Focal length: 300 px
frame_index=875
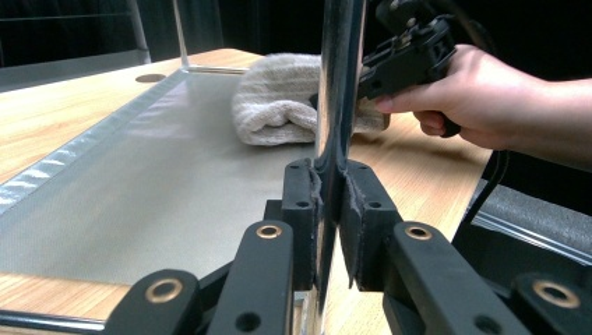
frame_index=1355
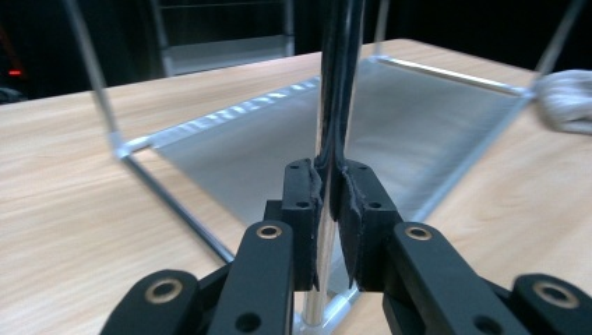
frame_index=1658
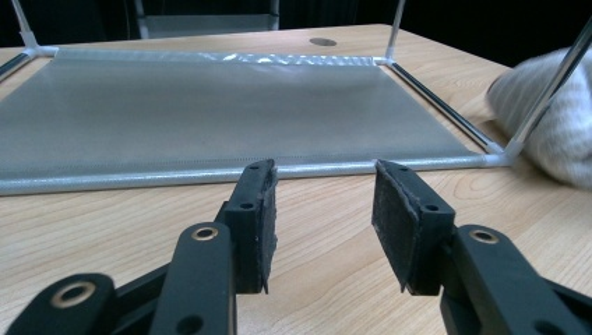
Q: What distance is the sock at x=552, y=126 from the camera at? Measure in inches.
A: 9.9 inches
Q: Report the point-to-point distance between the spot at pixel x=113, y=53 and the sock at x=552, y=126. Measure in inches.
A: 19.2 inches
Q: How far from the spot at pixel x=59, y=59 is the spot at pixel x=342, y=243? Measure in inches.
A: 16.4 inches
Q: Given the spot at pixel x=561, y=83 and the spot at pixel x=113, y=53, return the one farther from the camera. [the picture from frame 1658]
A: the spot at pixel x=113, y=53
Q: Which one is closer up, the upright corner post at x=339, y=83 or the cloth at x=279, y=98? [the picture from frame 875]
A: the upright corner post
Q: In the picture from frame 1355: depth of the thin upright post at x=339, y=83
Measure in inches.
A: 3.3 inches
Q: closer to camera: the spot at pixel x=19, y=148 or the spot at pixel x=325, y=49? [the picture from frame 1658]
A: the spot at pixel x=19, y=148
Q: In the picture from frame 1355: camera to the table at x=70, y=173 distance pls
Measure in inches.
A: 11.1 inches
